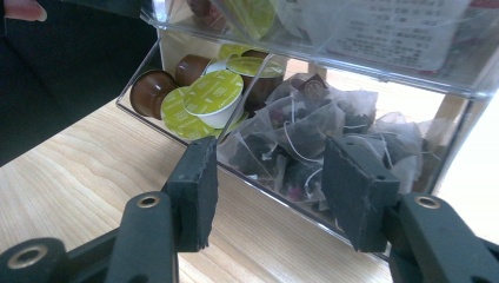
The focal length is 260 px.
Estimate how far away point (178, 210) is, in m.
0.073
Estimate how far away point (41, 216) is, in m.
0.259
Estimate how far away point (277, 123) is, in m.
0.188
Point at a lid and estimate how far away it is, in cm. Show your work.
Position in the image: (215, 90)
Endpoints: (184, 102), (242, 82)
Size in pixels = √((242 − 184)² + (102 − 82)²) = 61 px
Actual size ≈ 5.1 cm
Distance = focal length × actual size / size in pixels = 260 × 5.1 / 61 = 21.7 cm
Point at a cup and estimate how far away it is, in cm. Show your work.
Position in the image: (191, 66)
Endpoints: (177, 81), (202, 56)
Size in pixels = √((202 − 177)² + (81 − 56)²) = 35 px
Actual size ≈ 3.7 cm
Distance = focal length × actual size / size in pixels = 260 × 3.7 / 35 = 27.5 cm
